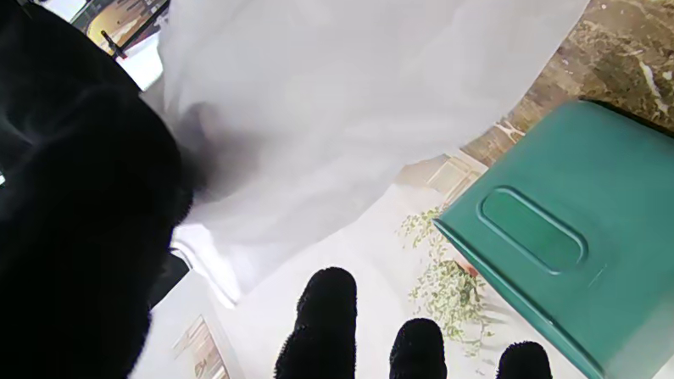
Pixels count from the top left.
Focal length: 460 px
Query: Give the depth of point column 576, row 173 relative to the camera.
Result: 29.2 centimeters
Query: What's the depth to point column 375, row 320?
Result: 82.7 centimeters
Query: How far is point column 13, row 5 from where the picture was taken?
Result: 22.2 centimeters
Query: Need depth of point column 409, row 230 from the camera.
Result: 88.9 centimeters
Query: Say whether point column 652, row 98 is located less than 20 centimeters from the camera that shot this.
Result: No
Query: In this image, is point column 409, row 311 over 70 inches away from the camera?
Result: No
